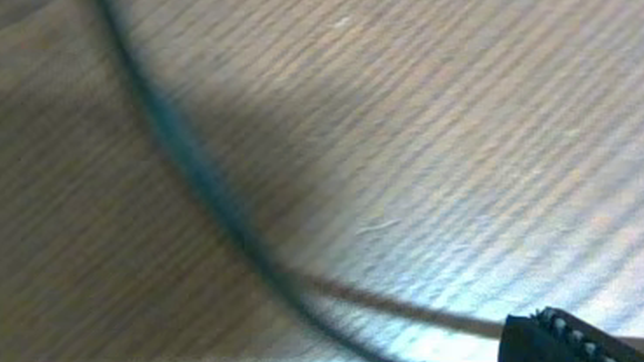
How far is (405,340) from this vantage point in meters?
0.167

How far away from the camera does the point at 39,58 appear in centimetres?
15.7

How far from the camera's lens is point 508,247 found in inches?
6.87

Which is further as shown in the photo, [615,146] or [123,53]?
[615,146]

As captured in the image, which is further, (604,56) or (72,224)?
(604,56)

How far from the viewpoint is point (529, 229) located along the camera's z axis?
17.6cm

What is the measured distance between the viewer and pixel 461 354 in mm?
169

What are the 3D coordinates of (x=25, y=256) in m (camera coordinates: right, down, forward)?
(-0.084, 0.021, 0.152)

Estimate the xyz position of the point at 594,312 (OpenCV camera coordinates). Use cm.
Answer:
(7.7, 3.7, 17.7)

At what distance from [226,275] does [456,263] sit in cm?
6.6

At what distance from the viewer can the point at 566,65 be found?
183 millimetres

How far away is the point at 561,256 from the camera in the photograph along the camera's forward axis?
6.96 inches

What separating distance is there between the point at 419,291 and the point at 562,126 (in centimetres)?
6.7

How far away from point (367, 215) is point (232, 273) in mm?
42

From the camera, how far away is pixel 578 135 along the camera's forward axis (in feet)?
0.595

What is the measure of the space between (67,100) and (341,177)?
8.4 cm

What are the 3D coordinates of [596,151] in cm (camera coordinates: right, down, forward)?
(8.2, -0.9, 18.2)

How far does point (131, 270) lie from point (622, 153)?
150 millimetres

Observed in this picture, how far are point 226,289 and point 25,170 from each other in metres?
0.067

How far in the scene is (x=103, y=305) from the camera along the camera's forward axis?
15.5cm
